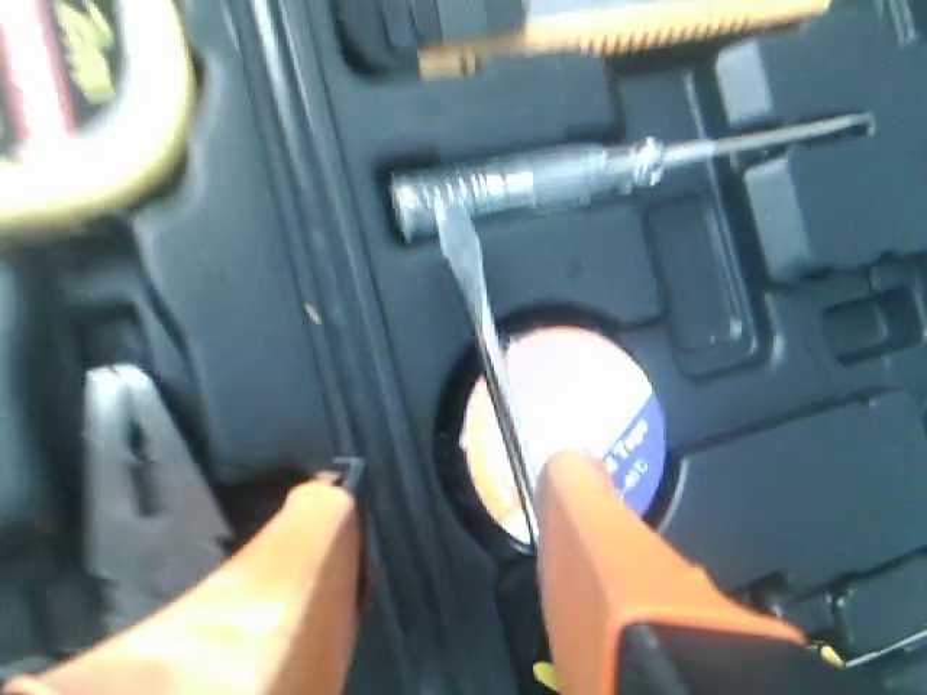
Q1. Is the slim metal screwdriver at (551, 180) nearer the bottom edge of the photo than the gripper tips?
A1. no

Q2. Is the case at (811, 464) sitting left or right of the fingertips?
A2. right

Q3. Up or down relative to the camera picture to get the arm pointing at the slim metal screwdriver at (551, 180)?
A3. up

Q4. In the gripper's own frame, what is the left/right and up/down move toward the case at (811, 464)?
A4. 8.8 cm right, 2.4 cm down

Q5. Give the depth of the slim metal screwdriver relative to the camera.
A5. 16.5 cm

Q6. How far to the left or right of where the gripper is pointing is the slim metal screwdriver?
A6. 2.2 cm right

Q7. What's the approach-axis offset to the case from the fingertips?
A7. 5.2 cm

